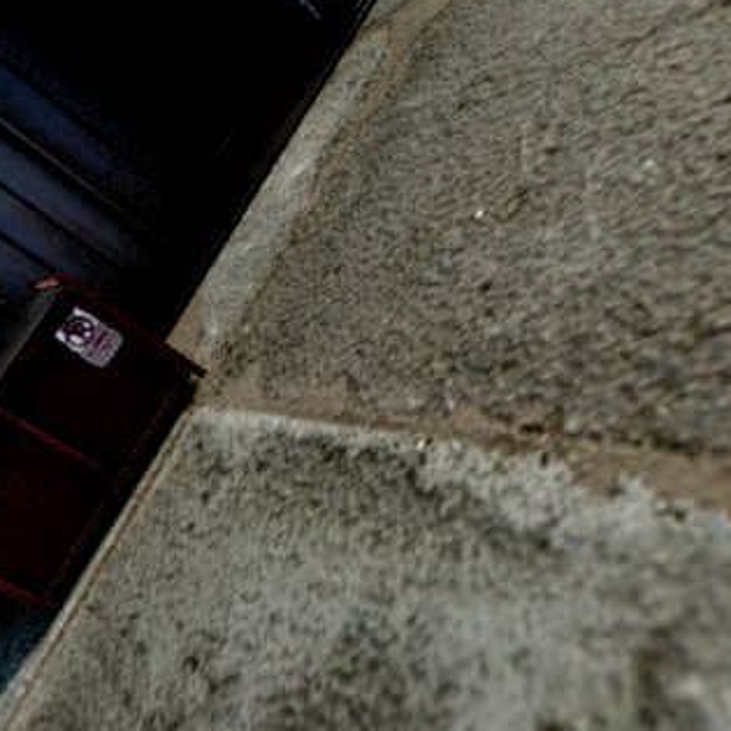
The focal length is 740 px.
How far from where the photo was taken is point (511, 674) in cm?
222

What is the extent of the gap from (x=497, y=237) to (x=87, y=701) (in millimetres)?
3205

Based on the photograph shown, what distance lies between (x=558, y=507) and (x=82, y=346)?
11.5 ft

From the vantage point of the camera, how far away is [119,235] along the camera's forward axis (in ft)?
21.6

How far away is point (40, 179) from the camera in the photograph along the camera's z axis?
6176 mm

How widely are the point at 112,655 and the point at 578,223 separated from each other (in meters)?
3.23

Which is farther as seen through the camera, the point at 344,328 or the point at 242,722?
the point at 344,328

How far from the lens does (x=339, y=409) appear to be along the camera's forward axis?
371 cm

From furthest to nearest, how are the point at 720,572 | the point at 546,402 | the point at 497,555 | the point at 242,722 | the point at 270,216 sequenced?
the point at 270,216 > the point at 242,722 > the point at 546,402 > the point at 497,555 > the point at 720,572

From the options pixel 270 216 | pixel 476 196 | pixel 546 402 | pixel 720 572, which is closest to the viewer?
pixel 720 572

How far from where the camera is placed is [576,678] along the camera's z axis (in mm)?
2080

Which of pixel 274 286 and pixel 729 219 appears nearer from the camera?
pixel 729 219

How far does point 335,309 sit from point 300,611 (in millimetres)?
1876

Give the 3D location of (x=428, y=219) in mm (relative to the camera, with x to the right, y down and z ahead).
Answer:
(334, -824, 4167)

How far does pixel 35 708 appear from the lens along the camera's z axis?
4283 millimetres

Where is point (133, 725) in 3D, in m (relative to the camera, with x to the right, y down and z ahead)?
(-1.10, 1.68, 3.46)

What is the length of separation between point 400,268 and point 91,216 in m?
3.63

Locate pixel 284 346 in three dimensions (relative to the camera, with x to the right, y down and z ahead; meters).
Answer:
(-0.52, -0.12, 4.60)

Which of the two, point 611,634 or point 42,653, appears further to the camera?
point 42,653

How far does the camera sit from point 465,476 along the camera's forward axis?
281 cm

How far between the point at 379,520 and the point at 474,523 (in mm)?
498

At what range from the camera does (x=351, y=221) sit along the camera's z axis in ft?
16.2

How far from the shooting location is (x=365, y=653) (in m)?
2.67
